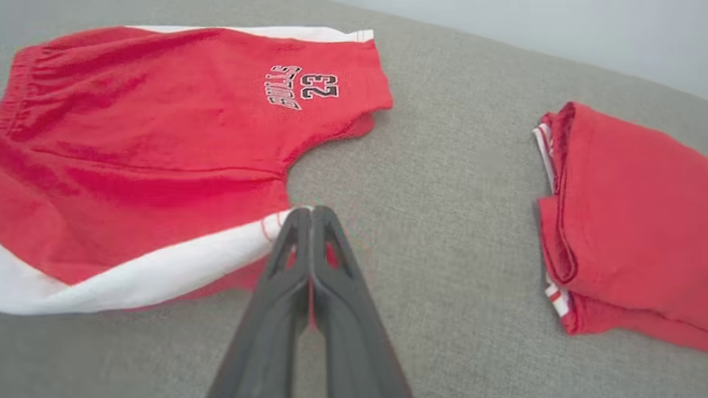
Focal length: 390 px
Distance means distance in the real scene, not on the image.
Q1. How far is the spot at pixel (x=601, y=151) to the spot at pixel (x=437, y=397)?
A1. 0.209m.

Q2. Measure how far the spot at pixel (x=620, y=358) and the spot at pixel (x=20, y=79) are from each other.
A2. 0.467m.

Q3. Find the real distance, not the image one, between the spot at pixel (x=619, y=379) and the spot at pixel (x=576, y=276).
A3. 0.071m.

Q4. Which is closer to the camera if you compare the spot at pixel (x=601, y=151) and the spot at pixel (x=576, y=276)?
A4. The spot at pixel (x=576, y=276).

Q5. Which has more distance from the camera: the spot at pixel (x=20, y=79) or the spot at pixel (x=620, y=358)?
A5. The spot at pixel (x=20, y=79).

